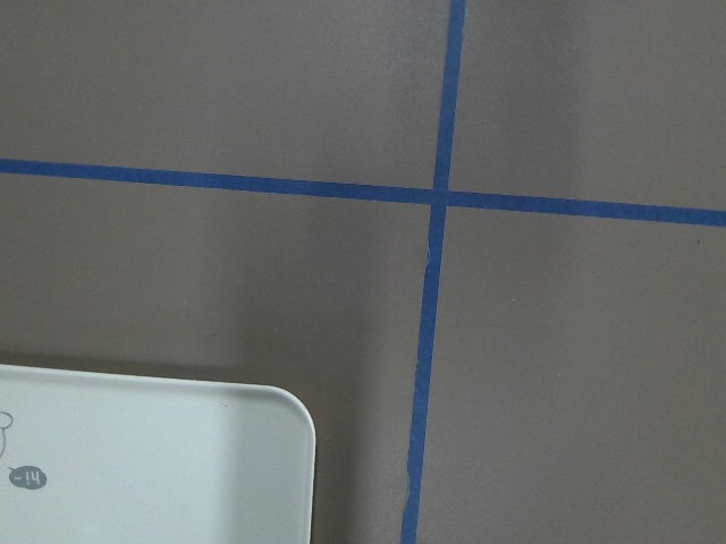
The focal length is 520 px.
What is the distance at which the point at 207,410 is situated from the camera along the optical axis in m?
0.356

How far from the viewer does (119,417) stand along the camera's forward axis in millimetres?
361

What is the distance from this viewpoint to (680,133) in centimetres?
33.5

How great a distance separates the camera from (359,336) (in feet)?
1.153

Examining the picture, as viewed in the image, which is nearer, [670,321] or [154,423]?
[670,321]

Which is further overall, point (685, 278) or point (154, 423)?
point (154, 423)

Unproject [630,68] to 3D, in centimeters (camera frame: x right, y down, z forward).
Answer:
(17.3, -13.1, 33.9)

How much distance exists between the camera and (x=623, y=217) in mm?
338

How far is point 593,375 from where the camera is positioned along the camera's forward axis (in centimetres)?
33.8

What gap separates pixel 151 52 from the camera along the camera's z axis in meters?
0.367

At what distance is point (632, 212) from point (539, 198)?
59mm

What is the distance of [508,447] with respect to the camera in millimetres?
342

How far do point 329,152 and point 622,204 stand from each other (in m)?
0.195

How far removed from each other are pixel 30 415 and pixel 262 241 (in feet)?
0.675

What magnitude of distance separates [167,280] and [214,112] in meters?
0.121

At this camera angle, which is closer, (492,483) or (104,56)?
(492,483)

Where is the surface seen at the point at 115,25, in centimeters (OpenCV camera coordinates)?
(-17.6, -17.4, 37.0)

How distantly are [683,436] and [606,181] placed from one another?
0.560 feet

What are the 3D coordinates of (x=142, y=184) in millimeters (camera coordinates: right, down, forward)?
(-155, -60, 366)

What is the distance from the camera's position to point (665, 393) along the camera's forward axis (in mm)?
334

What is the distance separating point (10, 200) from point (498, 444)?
38.1 centimetres
